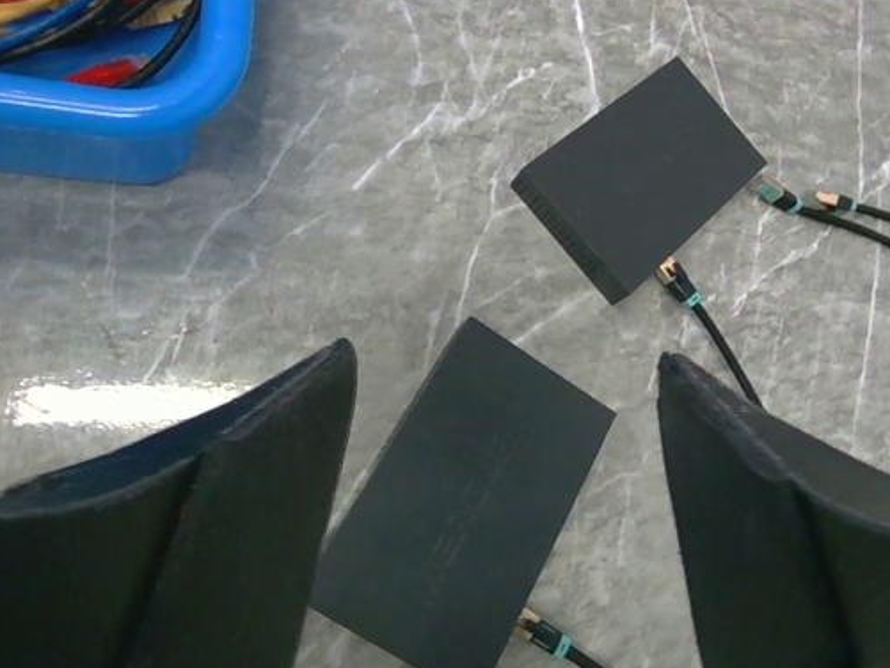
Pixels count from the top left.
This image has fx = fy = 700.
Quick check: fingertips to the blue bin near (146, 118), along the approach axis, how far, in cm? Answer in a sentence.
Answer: Only counting the approach direction, the blue bin near (146, 118) is forward of the fingertip plane by 12.0 cm.
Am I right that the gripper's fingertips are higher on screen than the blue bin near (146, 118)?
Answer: No.
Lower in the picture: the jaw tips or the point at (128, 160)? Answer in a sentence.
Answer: In the picture, the jaw tips appear lower than the point at (128, 160).
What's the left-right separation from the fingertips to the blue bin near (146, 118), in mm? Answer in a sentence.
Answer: The off-center distance of the blue bin near (146, 118) from the gripper centerline is 134 mm left.
